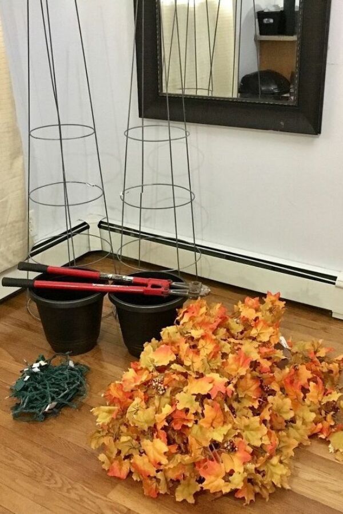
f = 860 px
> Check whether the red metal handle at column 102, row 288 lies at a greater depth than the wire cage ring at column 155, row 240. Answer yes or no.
no
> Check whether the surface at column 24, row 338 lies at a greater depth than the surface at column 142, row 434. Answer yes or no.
yes
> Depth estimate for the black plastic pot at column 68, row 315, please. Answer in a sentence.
The black plastic pot at column 68, row 315 sits about 3.08 meters away.
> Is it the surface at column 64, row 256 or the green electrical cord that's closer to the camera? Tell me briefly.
Should be the green electrical cord.
